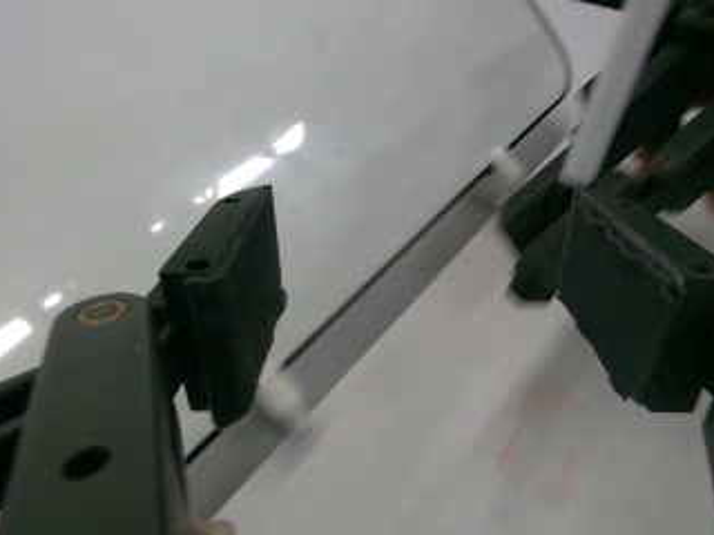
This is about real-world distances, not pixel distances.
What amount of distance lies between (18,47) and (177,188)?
0.068m

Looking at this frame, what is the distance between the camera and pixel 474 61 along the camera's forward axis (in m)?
0.273

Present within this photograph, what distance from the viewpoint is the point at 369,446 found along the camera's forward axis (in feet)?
0.656

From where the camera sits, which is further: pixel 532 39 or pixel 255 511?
pixel 532 39

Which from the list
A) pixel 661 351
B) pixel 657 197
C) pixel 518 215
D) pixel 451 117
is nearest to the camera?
pixel 661 351

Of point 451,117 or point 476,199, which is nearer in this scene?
point 451,117

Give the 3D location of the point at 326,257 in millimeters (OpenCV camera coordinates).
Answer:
(-12, -4, 210)

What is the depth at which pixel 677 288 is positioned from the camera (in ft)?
0.239

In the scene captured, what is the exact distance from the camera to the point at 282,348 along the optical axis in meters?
0.194

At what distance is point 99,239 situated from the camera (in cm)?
17.4

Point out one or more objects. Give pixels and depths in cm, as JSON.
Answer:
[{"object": "small white peg", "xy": [284, 400], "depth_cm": 18.5}]

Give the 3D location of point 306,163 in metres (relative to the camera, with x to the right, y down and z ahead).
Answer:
(-0.022, -0.045, 0.215)

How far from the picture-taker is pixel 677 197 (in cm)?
14.4

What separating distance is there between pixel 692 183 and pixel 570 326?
0.333ft

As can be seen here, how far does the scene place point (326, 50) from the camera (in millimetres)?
230

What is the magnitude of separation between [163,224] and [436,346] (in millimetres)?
129

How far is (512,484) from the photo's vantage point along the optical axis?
0.184 m

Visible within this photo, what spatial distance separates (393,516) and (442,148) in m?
0.173
